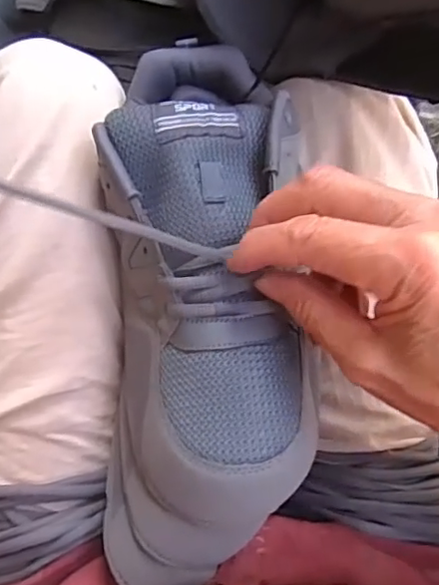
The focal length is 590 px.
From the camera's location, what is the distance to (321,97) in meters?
0.35

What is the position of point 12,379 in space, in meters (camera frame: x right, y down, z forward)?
(-0.111, 0.046, 0.310)

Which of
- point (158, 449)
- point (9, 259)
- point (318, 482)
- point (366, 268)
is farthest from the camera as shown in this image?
point (318, 482)

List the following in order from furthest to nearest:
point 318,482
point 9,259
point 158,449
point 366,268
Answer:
point 318,482
point 9,259
point 158,449
point 366,268

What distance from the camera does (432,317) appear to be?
0.21 metres

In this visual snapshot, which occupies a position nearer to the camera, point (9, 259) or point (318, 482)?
point (9, 259)

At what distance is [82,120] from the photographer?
1.046 ft

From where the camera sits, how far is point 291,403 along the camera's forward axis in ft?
0.88

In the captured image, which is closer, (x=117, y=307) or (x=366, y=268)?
(x=366, y=268)

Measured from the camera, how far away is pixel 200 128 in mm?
286

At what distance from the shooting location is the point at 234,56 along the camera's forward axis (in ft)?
1.09

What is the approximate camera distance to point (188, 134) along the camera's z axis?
11.16 inches

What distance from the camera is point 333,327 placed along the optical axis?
0.24 meters

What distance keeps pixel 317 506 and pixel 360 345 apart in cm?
14.3

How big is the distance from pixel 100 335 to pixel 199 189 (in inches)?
4.04

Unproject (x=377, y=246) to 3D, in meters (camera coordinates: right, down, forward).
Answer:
(0.055, -0.016, 0.209)

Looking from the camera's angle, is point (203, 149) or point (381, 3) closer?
point (203, 149)

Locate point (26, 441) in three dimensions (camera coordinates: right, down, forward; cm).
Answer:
(-10.4, 8.1, 31.3)

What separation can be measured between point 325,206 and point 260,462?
11.2 centimetres

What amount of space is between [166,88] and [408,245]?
19.0 centimetres

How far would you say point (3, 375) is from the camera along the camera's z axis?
310 millimetres

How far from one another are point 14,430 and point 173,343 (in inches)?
4.20

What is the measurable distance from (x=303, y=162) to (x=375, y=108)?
51mm
